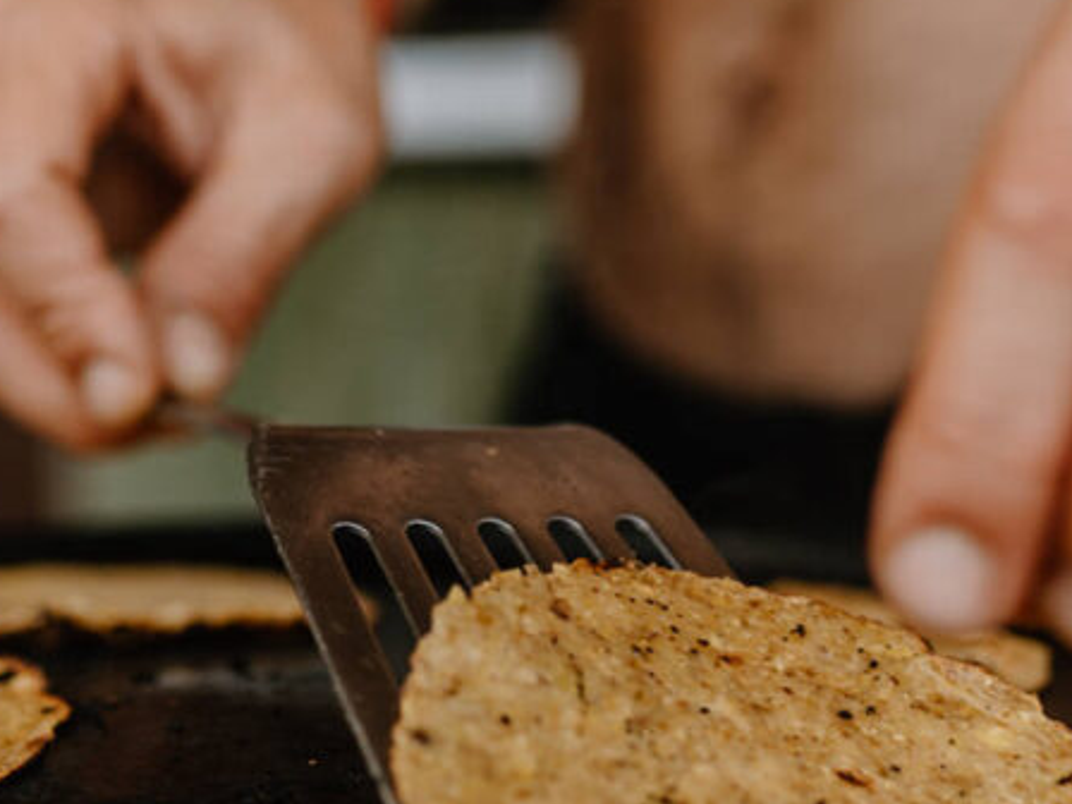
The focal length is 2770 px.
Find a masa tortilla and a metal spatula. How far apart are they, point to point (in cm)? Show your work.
Masa tortilla: pixel (759, 795), depth ≈ 41.8 cm
Metal spatula: pixel (439, 534), depth ≈ 46.5 cm
Difference across the image ≈ 6.3 cm
Depth difference = 46.5 - 41.8 = 4.7 cm
Distance = √(difference across the image² + depth difference²) = √(6.3² + 4.7²) = 7.9 cm
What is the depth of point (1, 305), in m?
0.579
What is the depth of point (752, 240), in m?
0.734
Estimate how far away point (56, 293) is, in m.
0.560
